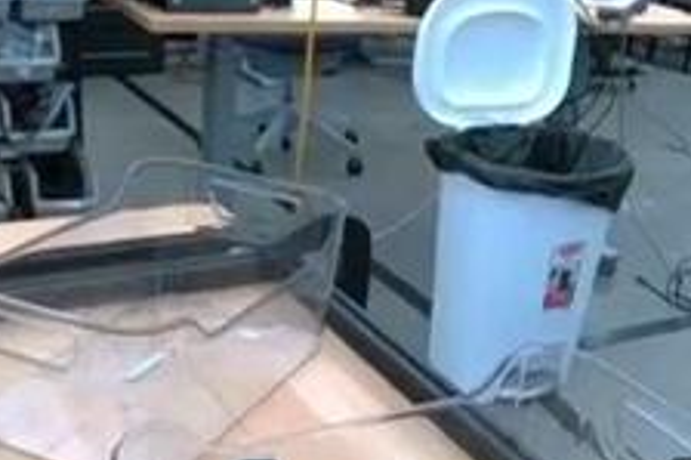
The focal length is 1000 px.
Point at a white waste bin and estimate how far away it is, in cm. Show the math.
Location: (532, 180)
Opposite edges: (441, 188), (629, 178)
Size in pixels = √((629 − 441)² + (188 − 178)²) = 188 px
Physical size ≈ 41.3 cm
Depth = focal length × physical size ÷ size in pixels = 1000 × 41.3 ÷ 188 = 219.7 cm
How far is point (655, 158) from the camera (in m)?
4.426
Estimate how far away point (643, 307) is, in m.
2.958
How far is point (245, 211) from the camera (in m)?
0.854
